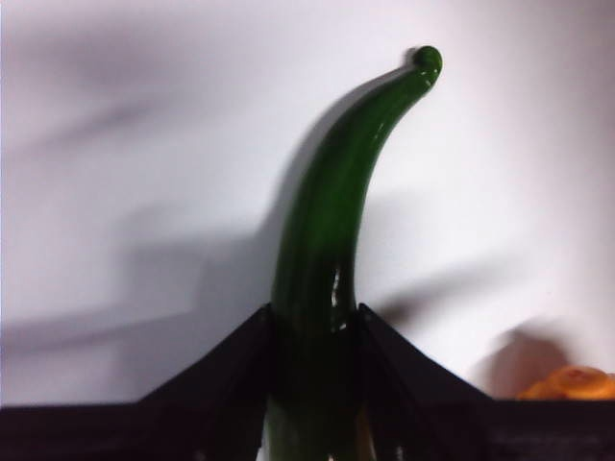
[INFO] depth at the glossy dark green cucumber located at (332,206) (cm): 12.9
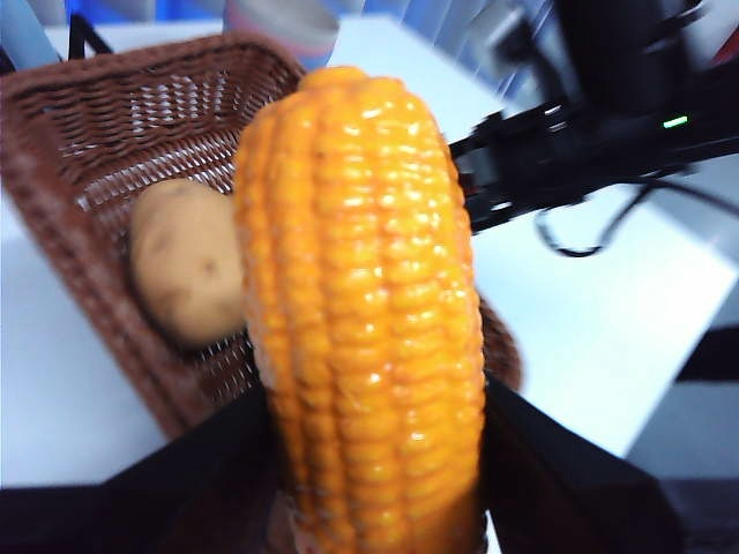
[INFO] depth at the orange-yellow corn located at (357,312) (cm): 8.8
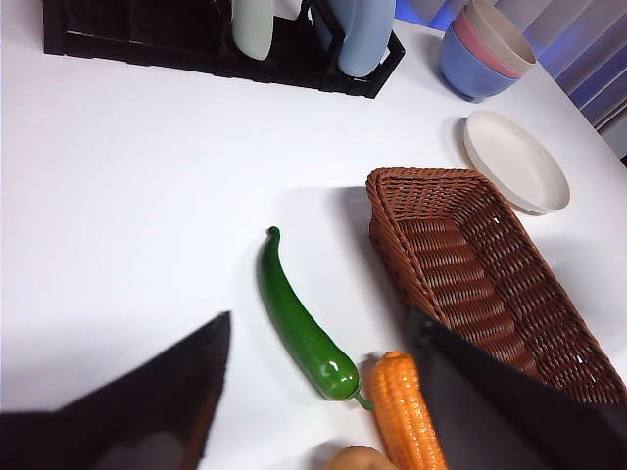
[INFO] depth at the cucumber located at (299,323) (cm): 34.9
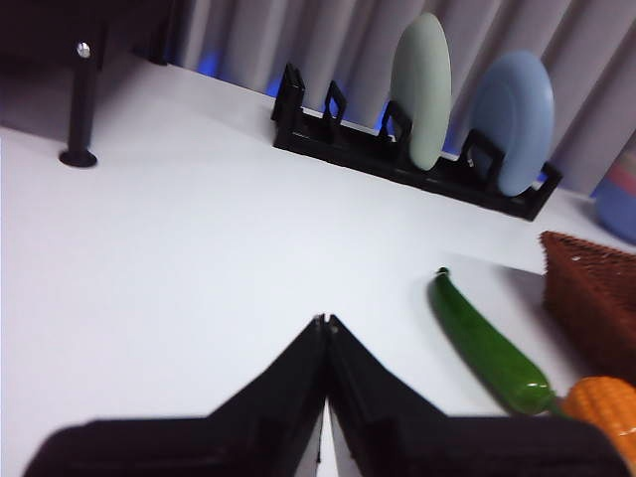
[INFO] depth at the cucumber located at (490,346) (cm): 32.0
